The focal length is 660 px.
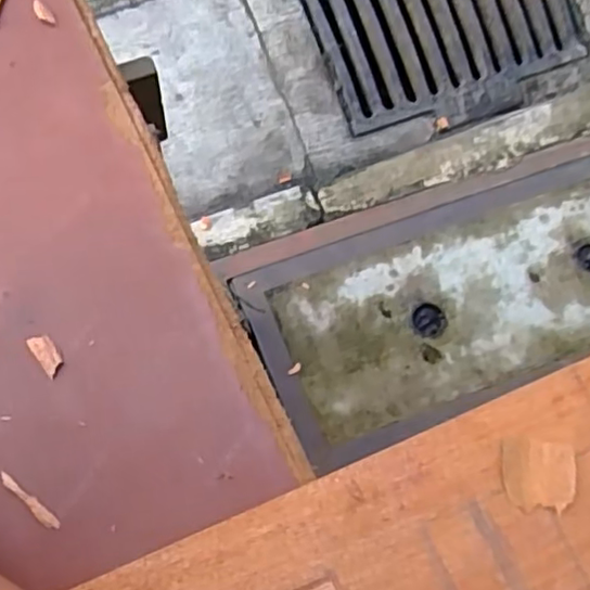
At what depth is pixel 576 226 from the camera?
1450 mm

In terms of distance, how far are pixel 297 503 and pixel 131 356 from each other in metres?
0.134

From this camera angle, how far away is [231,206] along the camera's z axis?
1462 mm

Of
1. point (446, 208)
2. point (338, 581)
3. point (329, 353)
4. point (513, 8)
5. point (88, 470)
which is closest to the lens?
point (338, 581)

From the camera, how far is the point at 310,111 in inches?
59.00

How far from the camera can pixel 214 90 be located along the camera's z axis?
1472 millimetres

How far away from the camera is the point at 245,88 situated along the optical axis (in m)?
1.486

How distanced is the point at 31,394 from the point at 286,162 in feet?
3.824

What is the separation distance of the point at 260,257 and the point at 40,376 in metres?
0.997

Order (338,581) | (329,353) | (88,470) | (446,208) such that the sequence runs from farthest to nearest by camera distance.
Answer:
(446,208), (329,353), (88,470), (338,581)

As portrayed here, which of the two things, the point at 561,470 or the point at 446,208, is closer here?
the point at 561,470

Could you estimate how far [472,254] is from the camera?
55.41 inches

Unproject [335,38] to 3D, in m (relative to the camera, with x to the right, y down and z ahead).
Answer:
(0.085, -0.565, 1.528)

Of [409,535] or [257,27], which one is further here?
[257,27]

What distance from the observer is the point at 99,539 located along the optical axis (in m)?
0.354

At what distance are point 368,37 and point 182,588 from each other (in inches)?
57.16

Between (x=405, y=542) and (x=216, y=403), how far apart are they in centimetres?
13.1

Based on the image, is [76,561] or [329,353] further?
[329,353]

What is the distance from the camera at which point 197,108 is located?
145.5 cm

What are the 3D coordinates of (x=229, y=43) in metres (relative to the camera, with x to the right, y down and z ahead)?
(-0.147, -0.545, 1.479)

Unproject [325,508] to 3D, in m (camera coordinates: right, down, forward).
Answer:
(0.016, 0.113, 0.344)

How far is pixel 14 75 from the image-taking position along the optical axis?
45.3cm

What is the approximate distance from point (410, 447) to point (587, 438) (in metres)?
0.097
